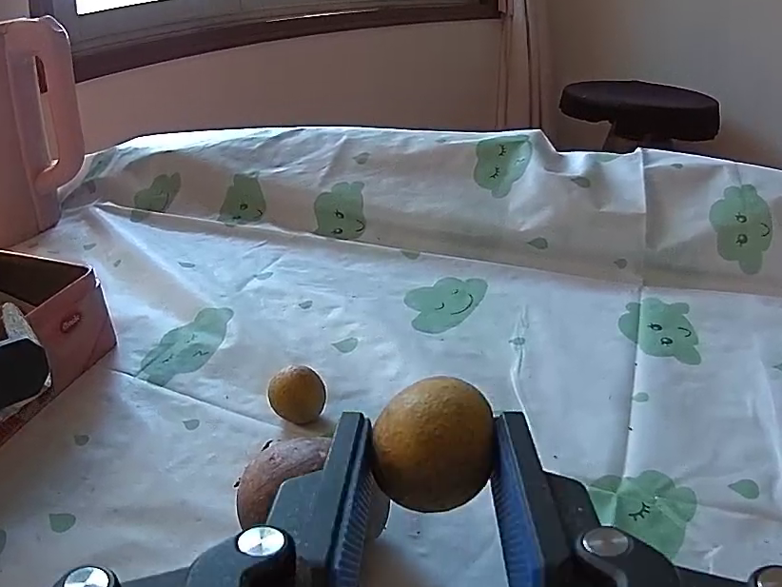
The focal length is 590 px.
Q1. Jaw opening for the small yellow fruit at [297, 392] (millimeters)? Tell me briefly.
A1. The real width of the small yellow fruit at [297, 392] is roughly 26 mm.

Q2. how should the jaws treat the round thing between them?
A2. Keep a light, steady grip so it doesn't get squashed or roll out.

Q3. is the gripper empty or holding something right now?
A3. holding something

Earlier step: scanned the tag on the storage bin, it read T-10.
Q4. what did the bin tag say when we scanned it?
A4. The bin tag read T-10.

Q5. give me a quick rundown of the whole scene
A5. A two-jaw gripper holds a round yellow-brown fruit over a table covered with a white cloth printed with green smiling clouds. A smaller yellowish ball-shaped fruit and a larger reddish-brown round item sit on the cloth nearby. There's a pink box and a pink jug-like container on the left, and a dark stool in the back right.

